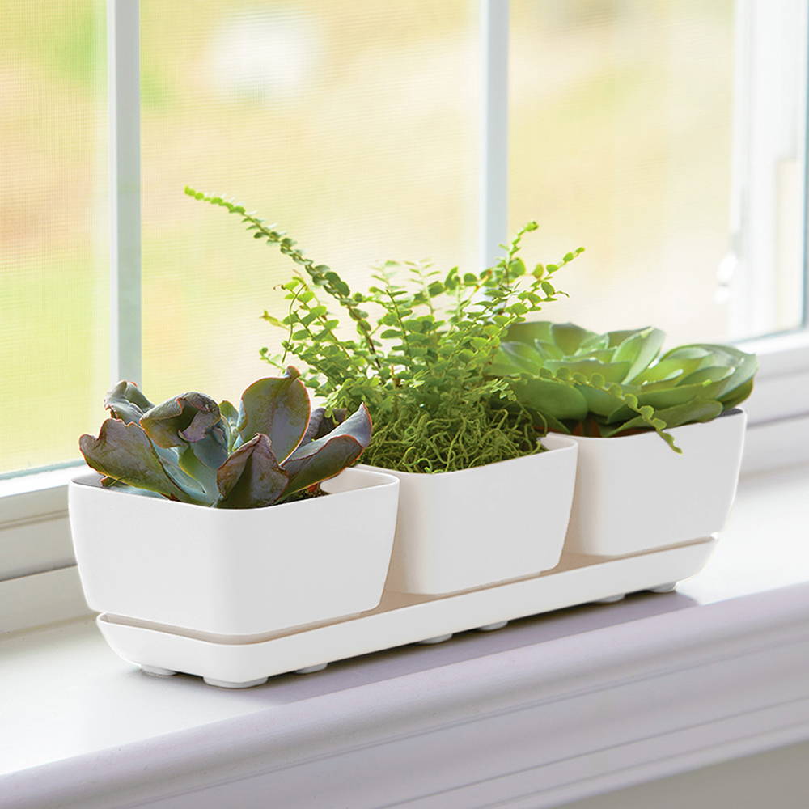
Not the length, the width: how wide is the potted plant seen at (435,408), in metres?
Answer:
Measured across, the potted plant seen at (435,408) comes to 0.11 m.
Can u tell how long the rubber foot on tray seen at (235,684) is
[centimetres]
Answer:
Measured end to end, the rubber foot on tray seen at (235,684) is approximately 2 cm.
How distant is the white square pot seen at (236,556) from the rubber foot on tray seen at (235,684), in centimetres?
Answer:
The Euclidean distance from the rubber foot on tray seen at (235,684) to the white square pot seen at (236,556) measures 6 cm.
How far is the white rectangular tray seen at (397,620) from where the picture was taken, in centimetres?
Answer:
Along the camera's viewing axis, the white rectangular tray seen at (397,620) is 69 cm out.
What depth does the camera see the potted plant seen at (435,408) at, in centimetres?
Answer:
Along the camera's viewing axis, the potted plant seen at (435,408) is 71 cm out.
